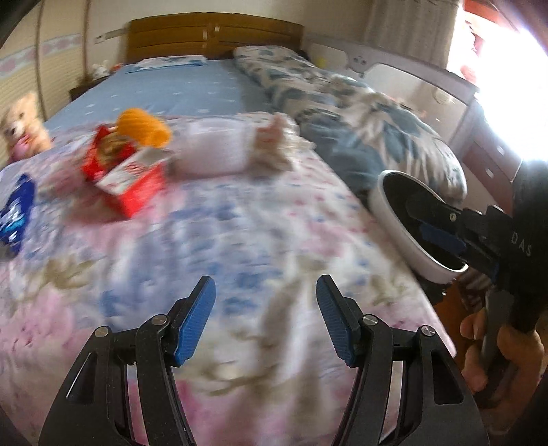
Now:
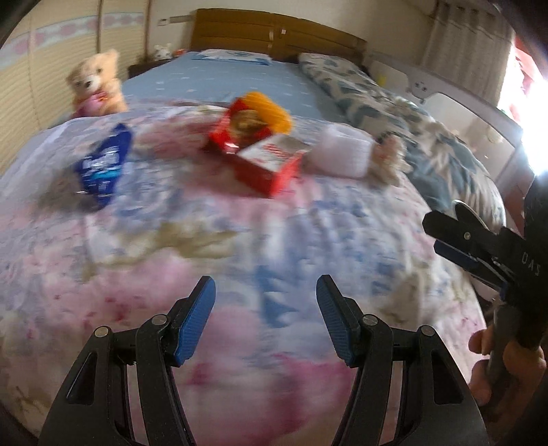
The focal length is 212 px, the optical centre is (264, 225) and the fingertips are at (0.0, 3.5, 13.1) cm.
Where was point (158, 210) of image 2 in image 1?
[47, 249]
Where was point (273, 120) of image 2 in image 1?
[142, 134]
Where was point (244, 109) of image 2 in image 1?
[106, 134]
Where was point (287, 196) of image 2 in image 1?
[146, 213]
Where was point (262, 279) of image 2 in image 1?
[107, 304]
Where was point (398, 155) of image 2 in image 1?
[287, 134]
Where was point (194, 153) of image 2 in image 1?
[81, 185]
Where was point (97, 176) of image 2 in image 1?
[6, 230]
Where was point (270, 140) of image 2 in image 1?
[132, 158]
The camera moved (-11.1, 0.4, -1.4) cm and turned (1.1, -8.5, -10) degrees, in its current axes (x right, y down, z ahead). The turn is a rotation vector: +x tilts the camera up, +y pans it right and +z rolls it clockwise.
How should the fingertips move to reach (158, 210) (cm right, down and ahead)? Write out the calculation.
Same point in image 1: (47, 249)
Lens distortion: too large to triangulate
Depth ≈ 18.0 cm
Right of the camera ≈ -9.9 cm
Down from the camera ≈ -1.4 cm
Offset = (right, down, depth) - fingertips = (-9.9, -1.4, 18.0) - (0.0, 3.5, 13.1) = (-9.9, -4.9, 4.9) cm
Would closing now pinch that exact spot? no
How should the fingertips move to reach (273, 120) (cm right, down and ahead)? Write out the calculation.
Same point in image 1: (142, 134)
Lens distortion: too large to triangulate
Depth ≈ 25.7 cm
Right of the camera ≈ 1.3 cm
Down from the camera ≈ -14.0 cm
Offset = (right, down, depth) - fingertips = (1.3, -14.0, 25.7) - (0.0, 3.5, 13.1) = (1.3, -17.5, 12.6) cm
Would closing now pinch that exact spot? no
